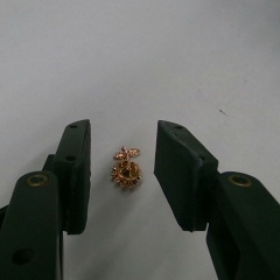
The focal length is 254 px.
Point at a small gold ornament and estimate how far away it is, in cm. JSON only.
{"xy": [125, 169], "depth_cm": 12.4}
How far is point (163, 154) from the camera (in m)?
0.095
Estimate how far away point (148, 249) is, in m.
0.111
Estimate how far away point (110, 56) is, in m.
0.157
